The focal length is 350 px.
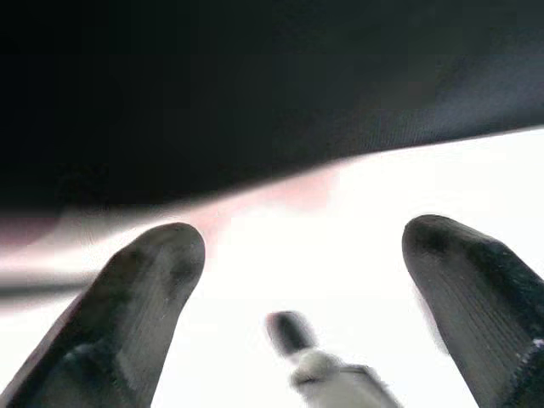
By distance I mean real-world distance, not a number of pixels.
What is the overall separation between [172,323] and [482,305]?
0.069m

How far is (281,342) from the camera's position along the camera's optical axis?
63.0cm

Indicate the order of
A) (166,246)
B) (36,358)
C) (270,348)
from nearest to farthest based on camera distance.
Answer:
1. (36,358)
2. (166,246)
3. (270,348)

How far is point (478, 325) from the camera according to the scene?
0.069m

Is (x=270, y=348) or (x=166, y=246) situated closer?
(x=166, y=246)

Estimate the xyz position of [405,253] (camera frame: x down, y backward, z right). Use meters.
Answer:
(0.015, -0.102, 0.038)

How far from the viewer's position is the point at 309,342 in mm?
620

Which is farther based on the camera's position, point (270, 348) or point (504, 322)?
point (270, 348)

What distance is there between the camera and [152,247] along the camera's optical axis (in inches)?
3.00

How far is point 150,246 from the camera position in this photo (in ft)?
0.251

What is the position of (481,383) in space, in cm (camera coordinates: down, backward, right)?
(3.7, -6.9, 4.1)

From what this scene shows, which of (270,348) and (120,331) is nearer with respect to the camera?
(120,331)

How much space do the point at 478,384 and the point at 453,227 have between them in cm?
3.4

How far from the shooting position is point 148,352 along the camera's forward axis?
69 millimetres

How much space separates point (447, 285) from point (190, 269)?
6.5cm

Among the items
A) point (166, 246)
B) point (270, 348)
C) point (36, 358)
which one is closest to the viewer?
point (36, 358)

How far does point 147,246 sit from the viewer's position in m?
0.077

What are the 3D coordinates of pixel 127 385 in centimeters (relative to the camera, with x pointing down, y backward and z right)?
(3.3, -6.2, -2.7)

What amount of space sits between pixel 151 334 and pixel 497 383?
6.8cm

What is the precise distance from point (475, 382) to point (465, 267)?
0.077 feet

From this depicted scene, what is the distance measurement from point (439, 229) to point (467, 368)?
3.1 centimetres

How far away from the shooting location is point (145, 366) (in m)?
0.068

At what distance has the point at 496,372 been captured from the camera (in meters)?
0.064
